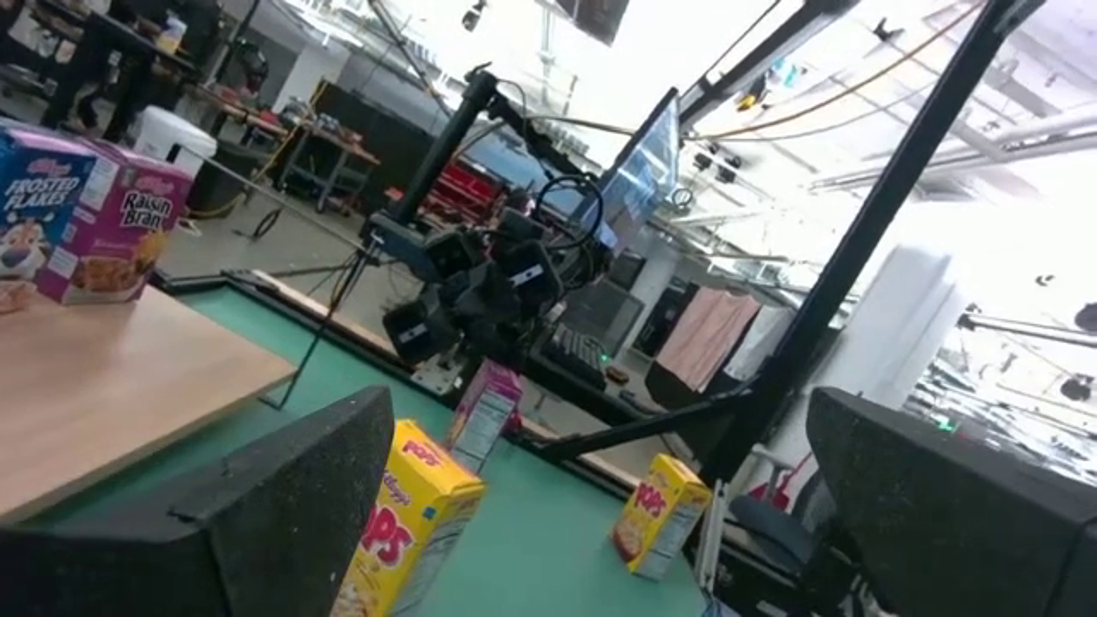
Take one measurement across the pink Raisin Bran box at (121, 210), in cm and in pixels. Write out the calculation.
Actual size: about 12.4 cm
Opposite edges: (88, 301), (142, 157)
Size in pixels = sqrt((142 - 88)^2 + (301 - 157)^2) = 154 px
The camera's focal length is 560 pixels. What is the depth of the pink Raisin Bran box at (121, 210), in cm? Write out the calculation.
Distance = focal length * actual size / size in pixels = 560 * 12.4 / 154 = 45.1 cm
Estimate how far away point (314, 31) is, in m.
4.17
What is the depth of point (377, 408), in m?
0.10
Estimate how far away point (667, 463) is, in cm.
60.3
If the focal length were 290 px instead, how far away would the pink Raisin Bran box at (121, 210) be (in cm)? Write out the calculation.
Distance = focal length * actual size / size in pixels = 290 * 12.4 / 154 = 23.4 cm
